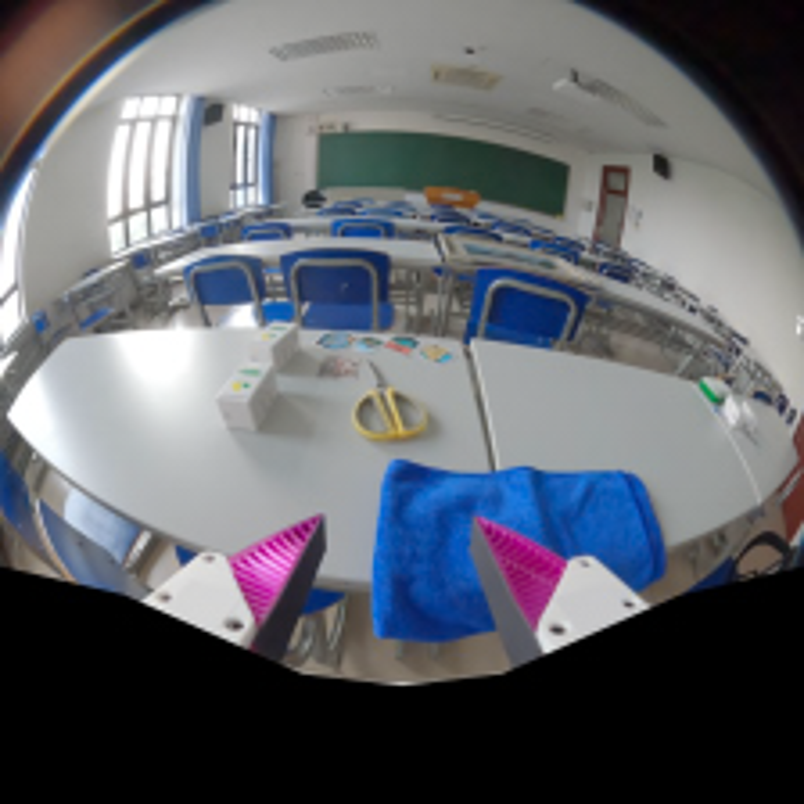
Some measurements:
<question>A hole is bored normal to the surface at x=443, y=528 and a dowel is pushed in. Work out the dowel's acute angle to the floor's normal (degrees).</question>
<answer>8 deg</answer>
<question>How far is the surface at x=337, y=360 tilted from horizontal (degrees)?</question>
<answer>0 deg</answer>
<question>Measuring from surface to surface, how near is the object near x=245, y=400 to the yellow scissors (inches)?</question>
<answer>3.8 in</answer>
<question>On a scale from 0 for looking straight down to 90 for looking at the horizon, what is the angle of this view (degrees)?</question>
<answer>51 deg</answer>
